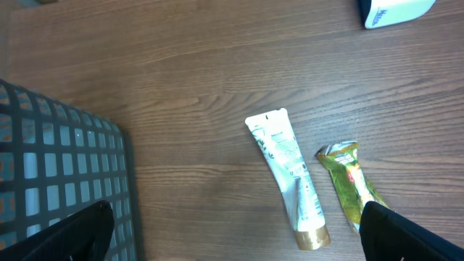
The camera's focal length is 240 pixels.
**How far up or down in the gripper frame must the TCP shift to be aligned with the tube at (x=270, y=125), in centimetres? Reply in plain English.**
For the arm to point straight at the tube at (x=270, y=125), its up/down shift in the gripper frame is 8.5 centimetres down.

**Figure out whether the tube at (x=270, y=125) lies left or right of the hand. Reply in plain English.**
The tube at (x=270, y=125) lies to the gripper's right.

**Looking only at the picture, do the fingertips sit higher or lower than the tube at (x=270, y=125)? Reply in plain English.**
The fingertips are lower in the picture.

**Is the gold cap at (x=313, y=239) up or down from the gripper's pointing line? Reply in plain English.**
For pointing at the gold cap at (x=313, y=239), the required vertical shift in the tool frame is down.

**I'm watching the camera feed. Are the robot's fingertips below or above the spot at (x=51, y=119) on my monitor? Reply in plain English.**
The robot's fingertips appear below the spot at (x=51, y=119) in the photo.

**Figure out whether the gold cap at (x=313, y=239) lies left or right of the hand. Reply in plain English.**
The gold cap at (x=313, y=239) lies to the gripper's right.

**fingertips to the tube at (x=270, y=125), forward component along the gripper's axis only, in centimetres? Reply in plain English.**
The along-axis distance from the fingertips to the tube at (x=270, y=125) works out to 26.9 centimetres.

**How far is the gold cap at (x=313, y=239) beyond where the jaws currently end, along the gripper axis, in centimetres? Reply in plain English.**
Moving straight along its axis, the tool tip reaches the level of the gold cap at (x=313, y=239) after 15.5 centimetres.

